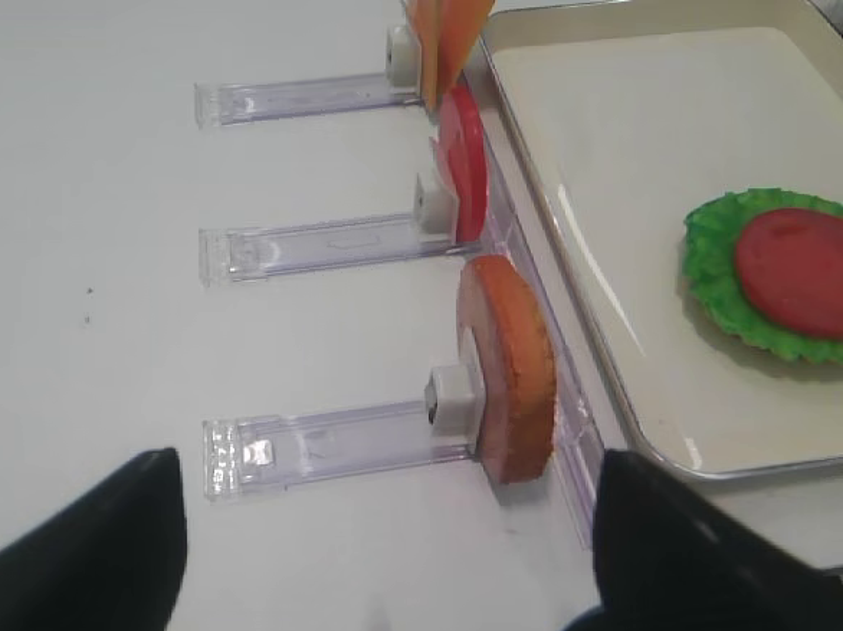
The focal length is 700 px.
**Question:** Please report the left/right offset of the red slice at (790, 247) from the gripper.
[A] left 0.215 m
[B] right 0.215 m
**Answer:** B

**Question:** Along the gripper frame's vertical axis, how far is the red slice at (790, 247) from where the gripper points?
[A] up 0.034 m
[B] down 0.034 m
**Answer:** B

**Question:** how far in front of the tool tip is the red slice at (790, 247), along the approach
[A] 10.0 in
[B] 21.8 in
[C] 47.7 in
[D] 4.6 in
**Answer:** A

